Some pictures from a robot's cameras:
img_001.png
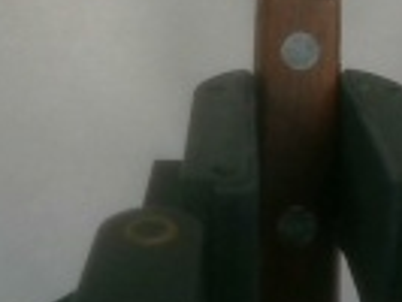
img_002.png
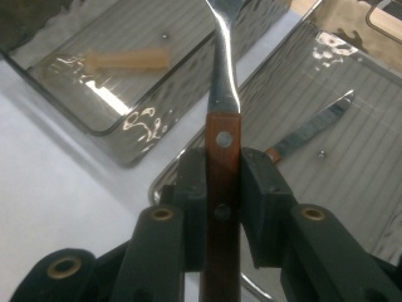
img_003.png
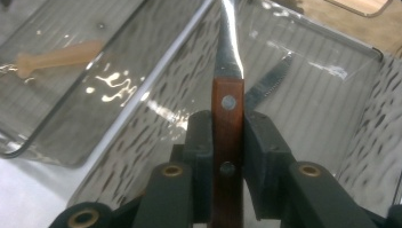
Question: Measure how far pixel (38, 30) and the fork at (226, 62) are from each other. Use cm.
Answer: 25.6

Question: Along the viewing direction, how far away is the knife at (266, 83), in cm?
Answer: 23.6

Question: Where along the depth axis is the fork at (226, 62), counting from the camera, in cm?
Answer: 8.9

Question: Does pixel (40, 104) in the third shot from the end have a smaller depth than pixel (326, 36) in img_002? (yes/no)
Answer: Yes

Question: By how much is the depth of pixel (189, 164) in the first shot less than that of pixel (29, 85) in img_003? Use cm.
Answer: 16.3

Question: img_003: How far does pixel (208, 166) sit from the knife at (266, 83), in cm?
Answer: 18.2

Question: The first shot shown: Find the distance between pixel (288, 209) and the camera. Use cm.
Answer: 8.7

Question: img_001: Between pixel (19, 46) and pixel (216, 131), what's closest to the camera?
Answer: pixel (216, 131)

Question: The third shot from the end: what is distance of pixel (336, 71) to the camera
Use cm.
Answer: 8.6

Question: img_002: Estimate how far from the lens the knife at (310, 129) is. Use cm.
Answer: 25.2

